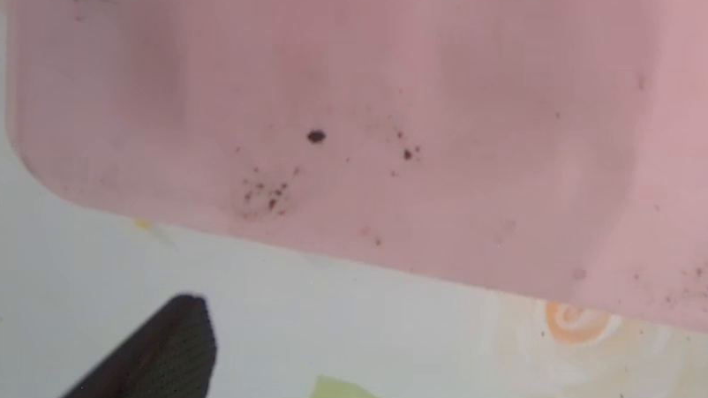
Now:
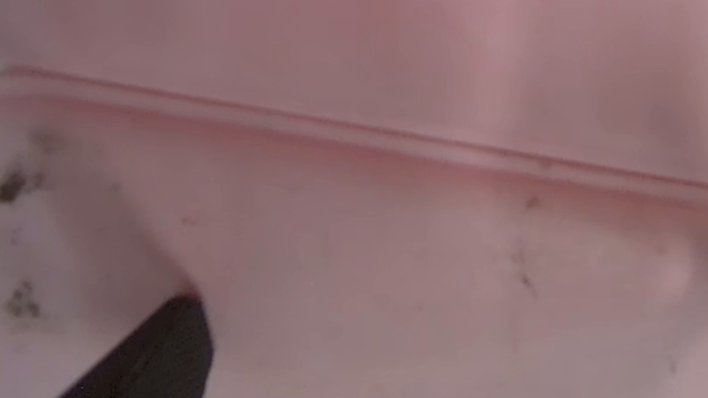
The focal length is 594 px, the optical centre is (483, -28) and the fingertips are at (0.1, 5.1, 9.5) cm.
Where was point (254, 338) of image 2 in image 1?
[272, 16]
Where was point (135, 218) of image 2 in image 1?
out of view
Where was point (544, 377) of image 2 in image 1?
[526, 82]
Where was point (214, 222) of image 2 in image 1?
out of view
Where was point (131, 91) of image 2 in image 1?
out of view
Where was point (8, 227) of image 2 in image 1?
out of view
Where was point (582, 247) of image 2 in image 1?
out of view
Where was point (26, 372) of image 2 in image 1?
[83, 45]
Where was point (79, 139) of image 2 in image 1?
out of view
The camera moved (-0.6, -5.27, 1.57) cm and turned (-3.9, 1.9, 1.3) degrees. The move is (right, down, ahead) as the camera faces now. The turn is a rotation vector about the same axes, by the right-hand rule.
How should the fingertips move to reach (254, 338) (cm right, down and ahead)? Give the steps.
Same point in image 1: (272, 16)
Lens distortion: small
With the camera's turn undone = (272, 16) rotated by (3.9, -1.9, -1.3) degrees = (251, -19)
Parallax in y = -19 - 338 = -357 px
Pixels from centre = -19 - (-28) = 9 px
Depth = (focal length × move down - pixels from centre × move ahead) / parallax = (594 × (-5.27) - 9 × 1.57) / (-357) = (-3130.38 - 14.13) / (-357) = -3144.51 / (-357) = 8.8 cm
Right of the camera ≈ -3.4 cm
Down from the camera ≈ 5.0 cm
Offset = (right, down, depth) - fingertips = (-3.4, 5.0, 8.8) - (0.1, 5.1, 9.5) = (-3.5, -0.1, -0.7) cm
Between the fingers? maybe
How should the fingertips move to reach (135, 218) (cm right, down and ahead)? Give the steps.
Same point in image 1: out of view, so can't triangulate
Depth by eye ≈ 8.4 cm
Right of the camera ≈ -4.9 cm
Down from the camera ≈ 3.3 cm
Offset = (right, down, depth) - fingertips = (-4.9, 3.3, 8.4) - (0.1, 5.1, 9.5) = (-5.0, -1.8, -1.1) cm
Between the fingers? no
